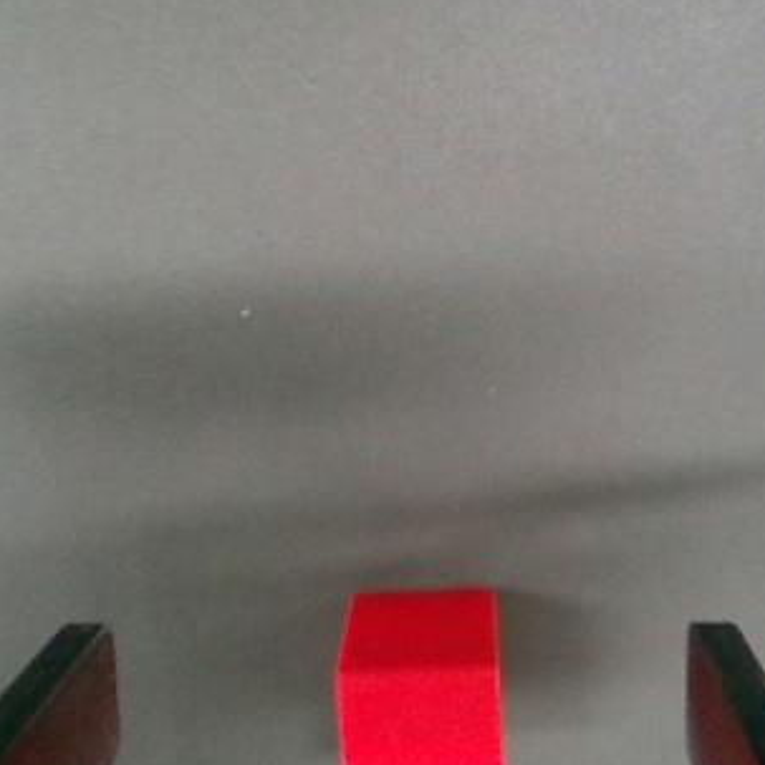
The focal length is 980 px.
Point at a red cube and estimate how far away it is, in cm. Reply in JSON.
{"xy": [422, 700], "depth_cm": 20.3}
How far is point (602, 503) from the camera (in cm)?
23.6
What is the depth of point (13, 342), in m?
0.226
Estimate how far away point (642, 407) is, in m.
0.231
